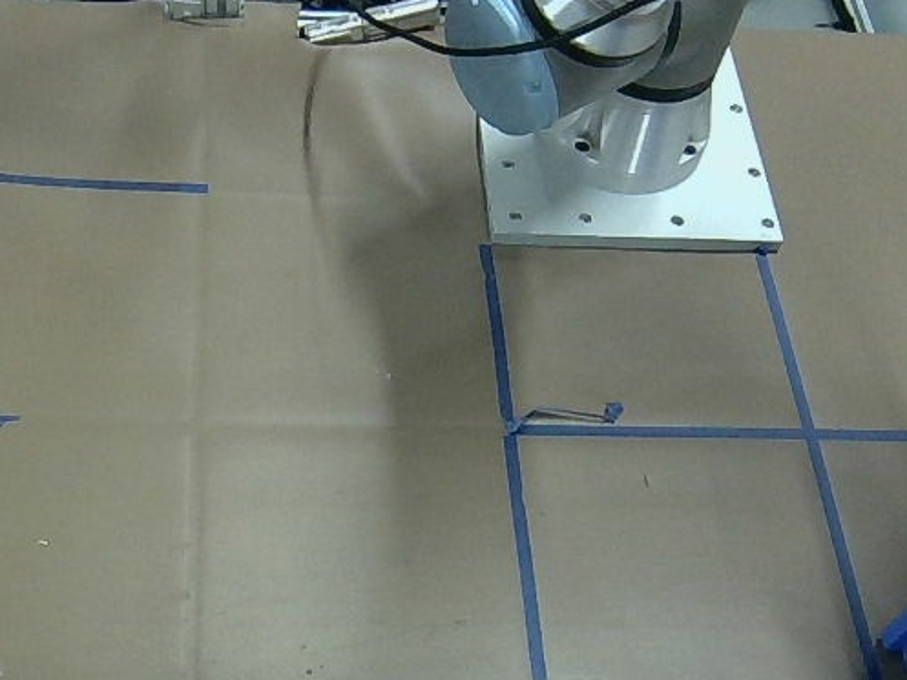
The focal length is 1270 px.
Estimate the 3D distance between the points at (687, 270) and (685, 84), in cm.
15.2
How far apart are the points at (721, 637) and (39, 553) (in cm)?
49.1
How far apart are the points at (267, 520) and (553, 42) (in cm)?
38.7
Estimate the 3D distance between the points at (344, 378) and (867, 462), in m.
0.412
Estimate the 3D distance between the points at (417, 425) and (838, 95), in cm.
57.3
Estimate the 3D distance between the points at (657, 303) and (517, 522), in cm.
25.1
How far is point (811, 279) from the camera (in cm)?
108.3
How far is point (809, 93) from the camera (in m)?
1.194
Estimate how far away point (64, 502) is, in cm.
93.5
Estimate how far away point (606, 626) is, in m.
0.905
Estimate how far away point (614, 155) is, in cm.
107.4
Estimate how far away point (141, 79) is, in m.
1.155
